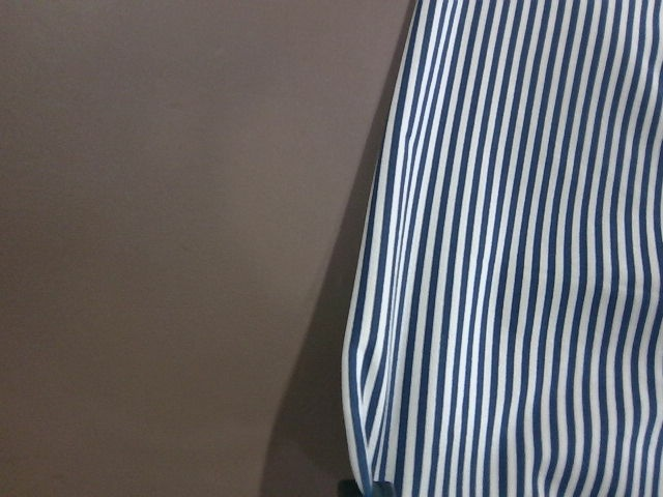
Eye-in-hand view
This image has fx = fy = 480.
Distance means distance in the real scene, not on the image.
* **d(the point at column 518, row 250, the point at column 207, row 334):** 5.7 inches
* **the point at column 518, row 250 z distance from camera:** 8.7 inches
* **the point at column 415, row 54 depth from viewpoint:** 8.8 inches
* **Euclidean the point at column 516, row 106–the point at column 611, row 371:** 5.1 inches
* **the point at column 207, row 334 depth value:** 8.1 inches
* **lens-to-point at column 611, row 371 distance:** 8.5 inches
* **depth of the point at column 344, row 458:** 7.9 inches
